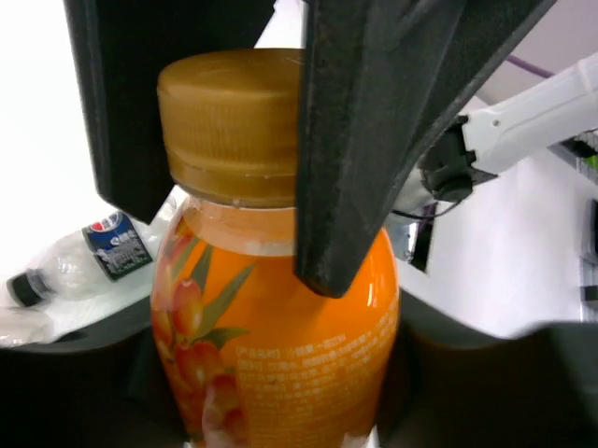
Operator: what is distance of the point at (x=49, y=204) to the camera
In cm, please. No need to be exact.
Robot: 35 centimeters
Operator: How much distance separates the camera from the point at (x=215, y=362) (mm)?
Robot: 73 millimeters
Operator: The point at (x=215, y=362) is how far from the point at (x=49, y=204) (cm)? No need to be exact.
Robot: 36 centimeters
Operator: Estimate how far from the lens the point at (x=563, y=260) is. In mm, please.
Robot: 725 millimeters
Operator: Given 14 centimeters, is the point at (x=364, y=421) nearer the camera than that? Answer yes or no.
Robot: yes
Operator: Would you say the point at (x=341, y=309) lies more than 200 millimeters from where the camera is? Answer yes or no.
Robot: no
